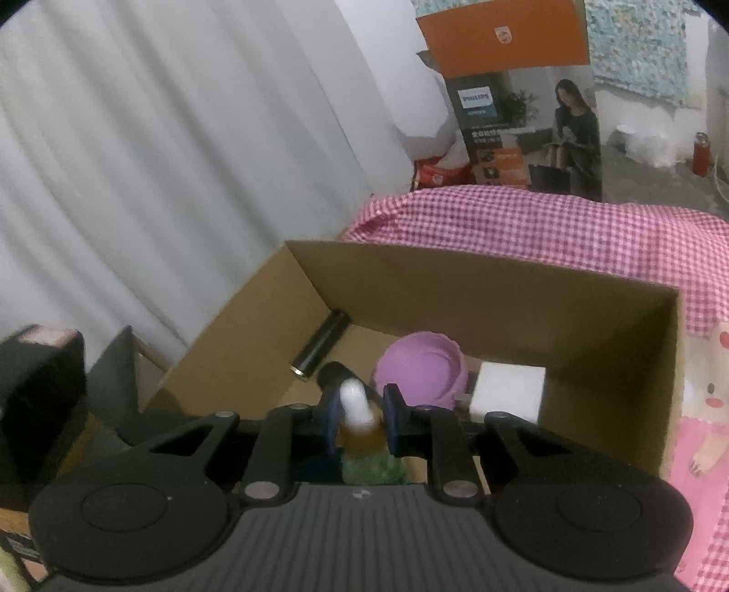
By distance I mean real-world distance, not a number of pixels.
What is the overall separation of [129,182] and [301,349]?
0.903 metres

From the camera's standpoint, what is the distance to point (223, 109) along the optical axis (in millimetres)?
925

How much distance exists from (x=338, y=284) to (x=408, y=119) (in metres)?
1.218

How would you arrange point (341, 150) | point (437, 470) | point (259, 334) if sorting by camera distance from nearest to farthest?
point (437, 470), point (259, 334), point (341, 150)

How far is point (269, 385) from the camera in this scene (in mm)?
308

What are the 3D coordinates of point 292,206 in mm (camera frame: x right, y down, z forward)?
(-269, -397, 1245)

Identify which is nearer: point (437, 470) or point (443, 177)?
point (437, 470)

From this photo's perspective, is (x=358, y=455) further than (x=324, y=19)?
No

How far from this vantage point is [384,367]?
0.267 meters

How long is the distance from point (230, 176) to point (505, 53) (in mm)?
945

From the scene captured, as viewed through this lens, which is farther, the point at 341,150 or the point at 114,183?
the point at 341,150

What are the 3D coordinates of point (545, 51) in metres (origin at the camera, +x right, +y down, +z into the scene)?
(0.458, -0.647, 0.571)

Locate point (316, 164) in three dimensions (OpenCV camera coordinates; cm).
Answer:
(-17.5, -55.7, 121.7)

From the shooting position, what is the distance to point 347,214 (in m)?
1.372

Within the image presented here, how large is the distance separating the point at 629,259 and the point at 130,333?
1011 mm

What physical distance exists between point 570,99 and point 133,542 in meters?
1.034

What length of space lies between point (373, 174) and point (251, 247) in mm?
622

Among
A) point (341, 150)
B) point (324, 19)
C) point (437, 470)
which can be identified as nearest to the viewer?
point (437, 470)

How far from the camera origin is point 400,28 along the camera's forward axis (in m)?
1.071

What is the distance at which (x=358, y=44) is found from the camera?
3.084 feet

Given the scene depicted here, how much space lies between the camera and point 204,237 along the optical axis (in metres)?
1.051

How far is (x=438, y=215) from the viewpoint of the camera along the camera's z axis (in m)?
0.383

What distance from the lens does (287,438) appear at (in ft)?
0.252
